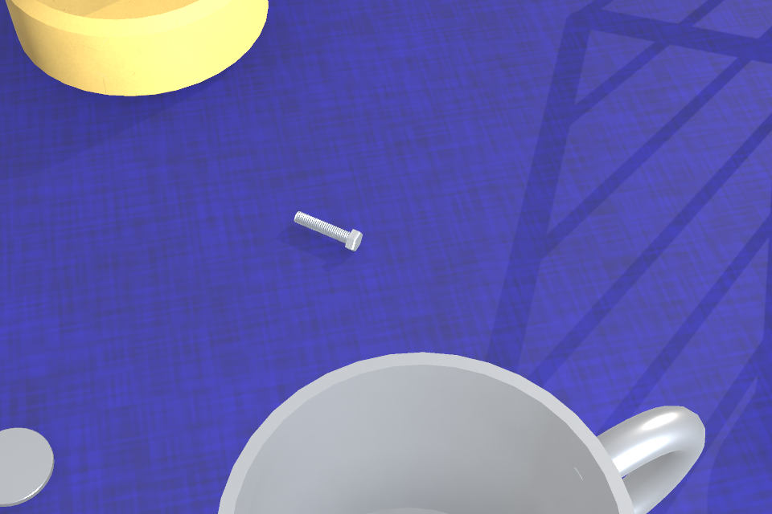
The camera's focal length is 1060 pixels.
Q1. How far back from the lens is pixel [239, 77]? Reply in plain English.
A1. The depth is 38.2 cm.

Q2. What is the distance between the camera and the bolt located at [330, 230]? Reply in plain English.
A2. Depth: 33.6 cm.

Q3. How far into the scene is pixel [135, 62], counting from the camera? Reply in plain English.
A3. The depth is 35.7 cm.

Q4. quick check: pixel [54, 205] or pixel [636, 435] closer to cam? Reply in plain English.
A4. Pixel [636, 435], it seems.

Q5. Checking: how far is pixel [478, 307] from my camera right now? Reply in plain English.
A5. It's about 32.5 cm away.

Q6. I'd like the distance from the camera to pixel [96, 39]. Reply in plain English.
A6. It's 34.9 cm away.

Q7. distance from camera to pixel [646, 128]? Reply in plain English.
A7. Around 37.2 cm.

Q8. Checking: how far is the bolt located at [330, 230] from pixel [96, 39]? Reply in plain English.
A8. The distance is about 10.1 cm.

